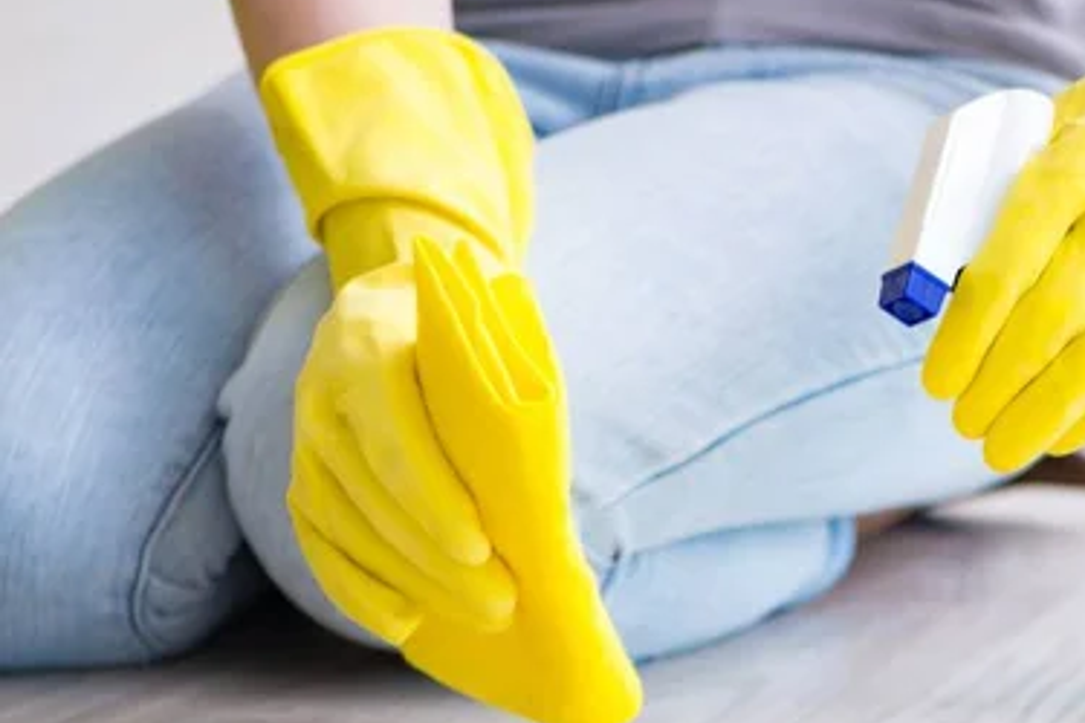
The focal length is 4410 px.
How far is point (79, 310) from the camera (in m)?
1.618
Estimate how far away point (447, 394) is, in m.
1.384
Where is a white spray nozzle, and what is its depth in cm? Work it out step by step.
Pixel: (959, 195)
Edge pixels: (892, 313), (1019, 91)
Size in the image = √((1019 - 892)² + (313 - 91)²) = 256 px
Real size ≈ 8.2 cm
Distance = focal length × real size / size in the image = 4410 × 8.2 / 256 = 141.3 cm
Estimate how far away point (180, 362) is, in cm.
161.9
